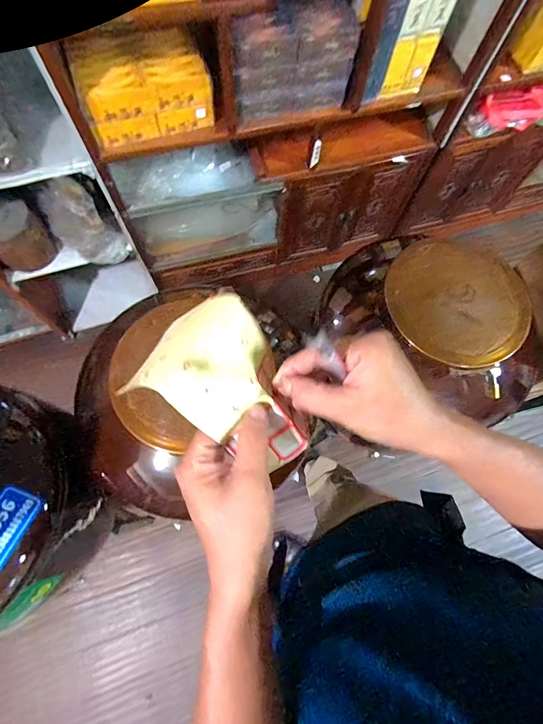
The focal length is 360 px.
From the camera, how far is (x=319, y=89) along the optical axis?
85.6 cm

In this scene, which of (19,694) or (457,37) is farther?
(19,694)

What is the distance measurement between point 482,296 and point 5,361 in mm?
1569

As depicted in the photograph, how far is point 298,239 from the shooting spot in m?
1.387

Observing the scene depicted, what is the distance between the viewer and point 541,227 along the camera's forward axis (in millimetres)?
1781

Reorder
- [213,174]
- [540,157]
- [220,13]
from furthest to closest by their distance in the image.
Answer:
[540,157] → [213,174] → [220,13]

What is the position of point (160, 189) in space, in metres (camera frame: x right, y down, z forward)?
(-0.313, -0.484, 1.027)

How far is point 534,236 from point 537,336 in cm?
138.1

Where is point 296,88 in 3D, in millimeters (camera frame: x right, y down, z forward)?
(58, -628, 840)

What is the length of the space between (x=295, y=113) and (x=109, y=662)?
1703 millimetres

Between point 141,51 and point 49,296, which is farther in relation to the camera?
point 49,296

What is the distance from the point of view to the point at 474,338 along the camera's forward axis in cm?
59.5

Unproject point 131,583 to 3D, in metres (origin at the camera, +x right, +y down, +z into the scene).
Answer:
(-0.474, 0.749, 1.235)

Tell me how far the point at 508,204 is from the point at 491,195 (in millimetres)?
194

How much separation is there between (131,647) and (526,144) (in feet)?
7.115

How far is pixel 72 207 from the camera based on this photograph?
37.26 inches

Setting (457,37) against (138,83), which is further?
(457,37)

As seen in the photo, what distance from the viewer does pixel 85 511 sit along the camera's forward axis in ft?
2.569

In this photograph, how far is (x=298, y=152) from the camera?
115.3 centimetres

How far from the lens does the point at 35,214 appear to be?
40.15 inches

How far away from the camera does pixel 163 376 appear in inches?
9.97

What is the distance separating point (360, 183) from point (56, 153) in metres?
0.880

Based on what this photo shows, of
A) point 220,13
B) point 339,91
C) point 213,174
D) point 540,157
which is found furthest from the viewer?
point 540,157
